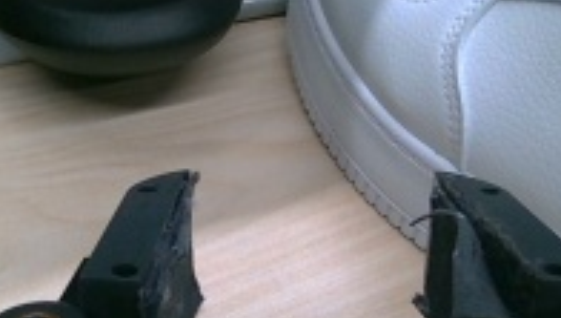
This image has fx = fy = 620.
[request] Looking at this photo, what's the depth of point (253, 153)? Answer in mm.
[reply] 203 mm
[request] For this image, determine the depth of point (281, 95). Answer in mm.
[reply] 227 mm
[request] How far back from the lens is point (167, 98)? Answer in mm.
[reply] 217 mm
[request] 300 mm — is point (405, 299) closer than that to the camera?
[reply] Yep
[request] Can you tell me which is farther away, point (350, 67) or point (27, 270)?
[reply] Point (350, 67)
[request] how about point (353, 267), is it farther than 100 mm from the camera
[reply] Yep
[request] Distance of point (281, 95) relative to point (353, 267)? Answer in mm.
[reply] 77 mm
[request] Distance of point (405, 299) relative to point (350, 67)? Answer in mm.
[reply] 71 mm
